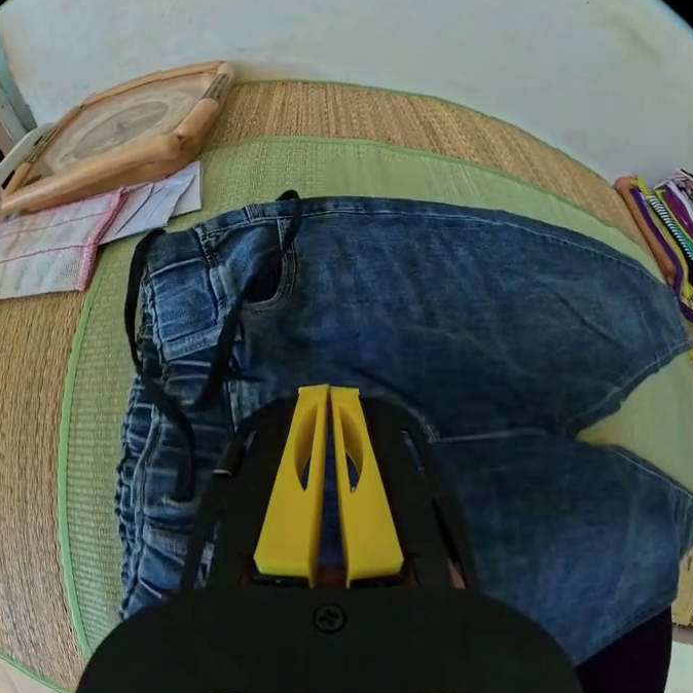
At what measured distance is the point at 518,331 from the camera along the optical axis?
0.34 meters

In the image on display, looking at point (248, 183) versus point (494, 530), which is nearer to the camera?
point (494, 530)

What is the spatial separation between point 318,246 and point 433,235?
156 mm

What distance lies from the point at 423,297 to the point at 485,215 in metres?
0.22

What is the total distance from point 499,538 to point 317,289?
1.052ft

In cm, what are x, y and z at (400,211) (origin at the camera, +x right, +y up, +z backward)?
(7.4, 18.7, -37.9)

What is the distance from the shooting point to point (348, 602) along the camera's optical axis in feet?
0.14

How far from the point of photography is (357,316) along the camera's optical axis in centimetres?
30.4

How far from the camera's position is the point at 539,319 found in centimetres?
35.3

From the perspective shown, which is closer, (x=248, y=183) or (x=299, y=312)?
(x=299, y=312)

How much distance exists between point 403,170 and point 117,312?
49.2cm

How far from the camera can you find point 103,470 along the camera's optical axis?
224 millimetres

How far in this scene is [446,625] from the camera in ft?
0.12

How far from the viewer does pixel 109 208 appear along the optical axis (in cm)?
33.5

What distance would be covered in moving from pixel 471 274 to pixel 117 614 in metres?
0.59

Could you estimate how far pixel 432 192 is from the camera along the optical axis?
45.3 cm

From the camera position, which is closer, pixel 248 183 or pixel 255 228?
pixel 255 228

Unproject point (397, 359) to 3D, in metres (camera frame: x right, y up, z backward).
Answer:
(0.052, -0.012, -0.294)

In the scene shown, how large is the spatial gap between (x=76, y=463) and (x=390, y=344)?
380 mm

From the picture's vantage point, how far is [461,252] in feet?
1.22

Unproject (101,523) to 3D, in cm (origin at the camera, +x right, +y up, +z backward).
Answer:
(-26.7, -17.8, -20.0)
